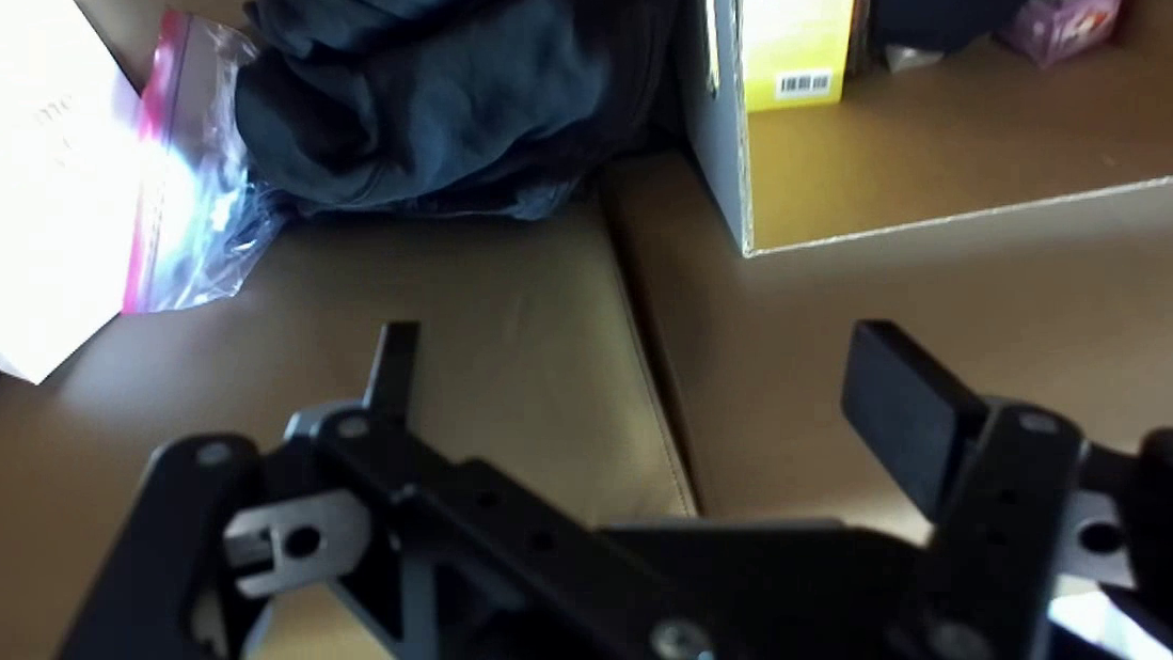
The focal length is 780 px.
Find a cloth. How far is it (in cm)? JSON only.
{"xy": [447, 83], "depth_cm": 60.7}
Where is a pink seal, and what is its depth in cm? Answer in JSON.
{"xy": [157, 91], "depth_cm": 71.9}
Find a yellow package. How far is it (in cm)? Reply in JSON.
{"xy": [794, 29], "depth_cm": 76.2}
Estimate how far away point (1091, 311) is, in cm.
55.9
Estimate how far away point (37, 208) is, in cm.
68.3
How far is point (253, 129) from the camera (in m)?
0.679
